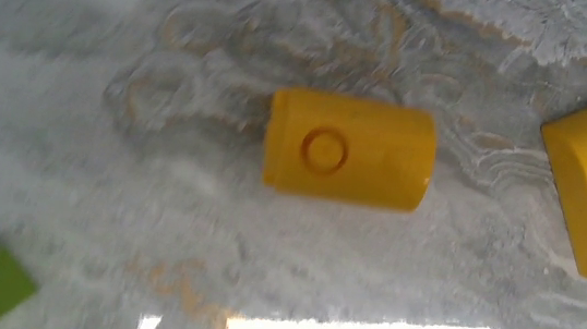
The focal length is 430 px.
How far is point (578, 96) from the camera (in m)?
0.155
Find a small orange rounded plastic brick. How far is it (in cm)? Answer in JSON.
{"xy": [350, 148], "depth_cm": 11.9}
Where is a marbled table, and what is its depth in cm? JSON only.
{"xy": [132, 162], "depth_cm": 14.3}
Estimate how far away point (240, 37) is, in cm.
13.9
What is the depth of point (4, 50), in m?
0.132
